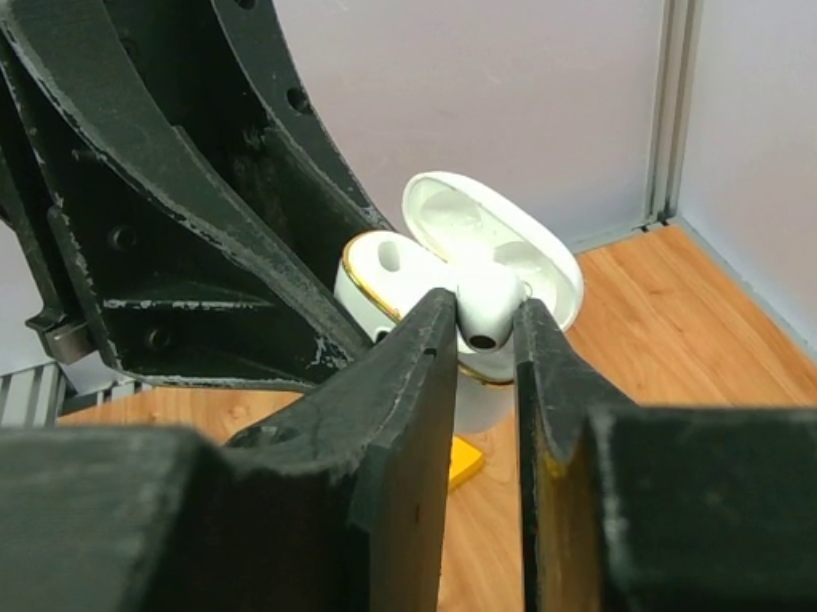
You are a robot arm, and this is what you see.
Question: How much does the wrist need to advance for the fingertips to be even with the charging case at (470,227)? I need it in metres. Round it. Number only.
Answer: 0.02

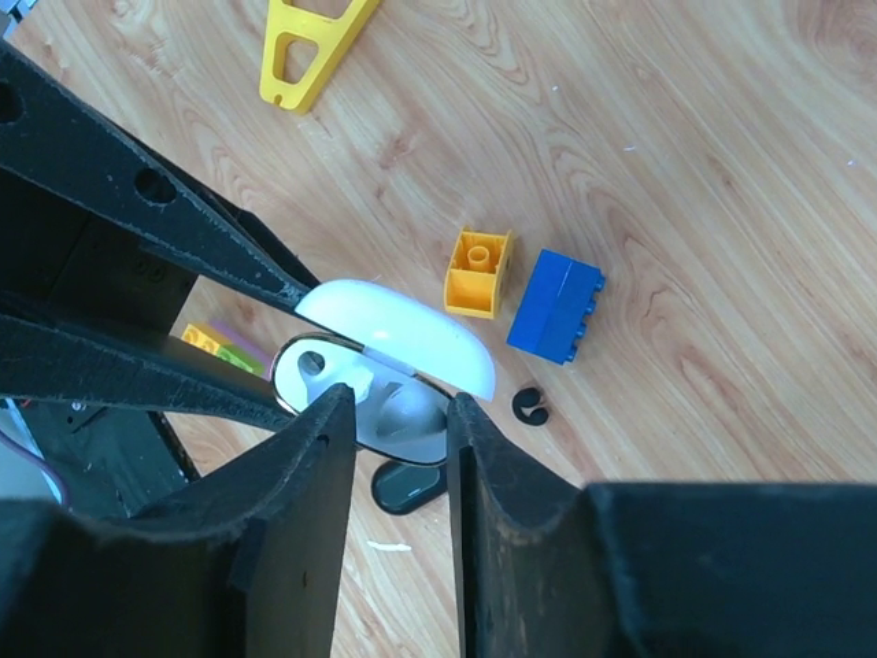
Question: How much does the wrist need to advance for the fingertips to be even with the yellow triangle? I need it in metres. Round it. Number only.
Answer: 0.36

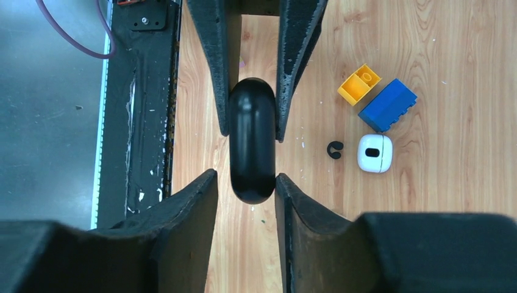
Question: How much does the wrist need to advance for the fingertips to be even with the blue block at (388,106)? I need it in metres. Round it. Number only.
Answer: 0.19

